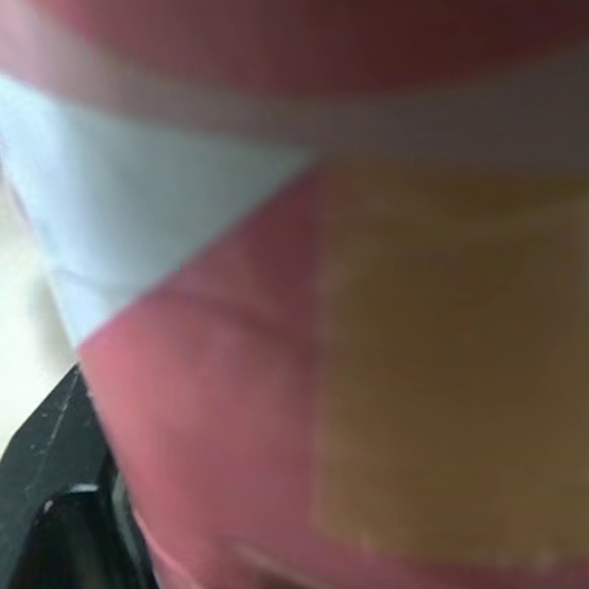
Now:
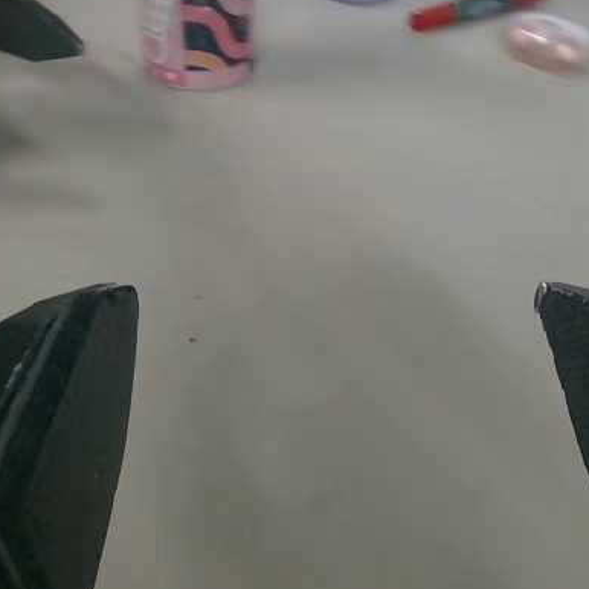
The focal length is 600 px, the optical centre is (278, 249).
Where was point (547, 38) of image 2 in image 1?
out of view
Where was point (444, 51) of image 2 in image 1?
out of view
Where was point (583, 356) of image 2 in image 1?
on the gripper
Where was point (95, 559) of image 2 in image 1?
on the gripper
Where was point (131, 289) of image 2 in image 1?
on the gripper
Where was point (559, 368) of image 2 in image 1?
on the gripper
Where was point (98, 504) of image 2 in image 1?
on the gripper
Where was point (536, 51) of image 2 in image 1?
out of view
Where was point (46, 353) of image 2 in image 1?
on the gripper
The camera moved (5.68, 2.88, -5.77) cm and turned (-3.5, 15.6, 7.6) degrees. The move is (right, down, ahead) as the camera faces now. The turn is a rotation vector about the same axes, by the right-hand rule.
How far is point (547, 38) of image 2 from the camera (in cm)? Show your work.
In image 1: out of view, so can't triangulate
Depth ~ 37.7 cm
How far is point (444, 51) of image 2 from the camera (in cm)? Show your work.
In image 1: out of view, so can't triangulate
Depth ~ 38.9 cm
